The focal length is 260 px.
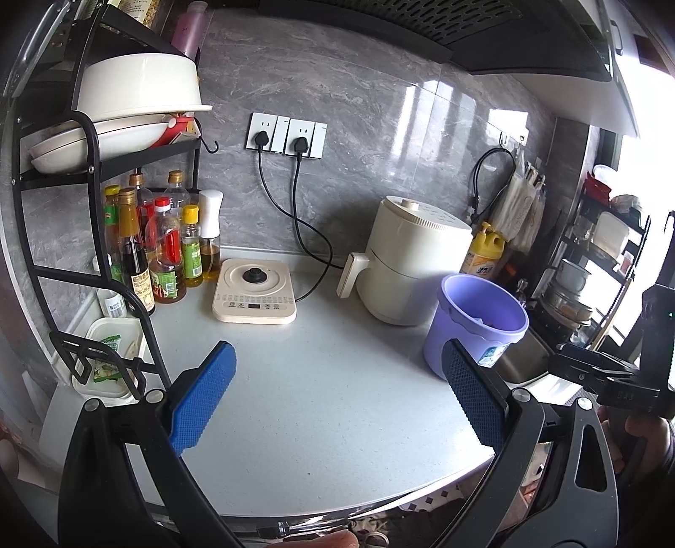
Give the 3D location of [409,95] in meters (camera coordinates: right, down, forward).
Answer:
(0.184, -0.445, 0.535)

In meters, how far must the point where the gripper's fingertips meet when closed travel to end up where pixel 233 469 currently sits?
0.279

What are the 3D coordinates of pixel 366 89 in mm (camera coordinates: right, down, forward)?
(70, -432, 511)

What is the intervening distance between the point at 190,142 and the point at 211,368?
19.06 inches

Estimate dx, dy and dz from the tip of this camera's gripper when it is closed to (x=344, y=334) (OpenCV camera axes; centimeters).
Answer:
(1.5, 9.8, 40.0)

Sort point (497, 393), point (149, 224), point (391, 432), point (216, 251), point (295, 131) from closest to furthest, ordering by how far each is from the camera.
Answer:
point (497, 393) < point (391, 432) < point (149, 224) < point (295, 131) < point (216, 251)

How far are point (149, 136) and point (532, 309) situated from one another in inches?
43.72

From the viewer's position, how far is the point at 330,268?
29.02 inches

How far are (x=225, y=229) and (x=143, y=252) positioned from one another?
0.251 metres

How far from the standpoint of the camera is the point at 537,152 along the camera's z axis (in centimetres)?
69.1

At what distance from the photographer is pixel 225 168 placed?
1.758 feet

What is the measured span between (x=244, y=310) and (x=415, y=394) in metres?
0.359

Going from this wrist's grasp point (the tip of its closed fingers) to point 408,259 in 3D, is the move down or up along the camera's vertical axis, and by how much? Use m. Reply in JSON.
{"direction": "up", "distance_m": 0.056}

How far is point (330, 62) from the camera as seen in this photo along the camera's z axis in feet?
1.502

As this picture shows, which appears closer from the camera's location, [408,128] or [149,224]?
[149,224]

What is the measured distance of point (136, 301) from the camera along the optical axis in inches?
8.39

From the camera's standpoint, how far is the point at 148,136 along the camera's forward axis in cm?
20.4

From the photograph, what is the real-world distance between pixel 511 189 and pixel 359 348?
69.6 cm

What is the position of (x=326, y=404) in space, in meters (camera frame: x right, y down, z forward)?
(-0.017, 0.211, 0.372)

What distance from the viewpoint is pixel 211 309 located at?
49.6cm

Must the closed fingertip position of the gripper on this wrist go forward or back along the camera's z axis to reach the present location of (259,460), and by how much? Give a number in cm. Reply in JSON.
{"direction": "forward", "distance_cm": 13.3}

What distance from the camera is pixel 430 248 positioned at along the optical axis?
488mm

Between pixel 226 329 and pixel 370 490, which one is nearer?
pixel 370 490

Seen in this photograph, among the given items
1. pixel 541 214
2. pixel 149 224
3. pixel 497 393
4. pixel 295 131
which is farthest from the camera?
pixel 541 214

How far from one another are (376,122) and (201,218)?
47.1 centimetres

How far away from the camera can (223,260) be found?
631 millimetres

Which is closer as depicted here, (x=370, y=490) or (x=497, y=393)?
(x=497, y=393)
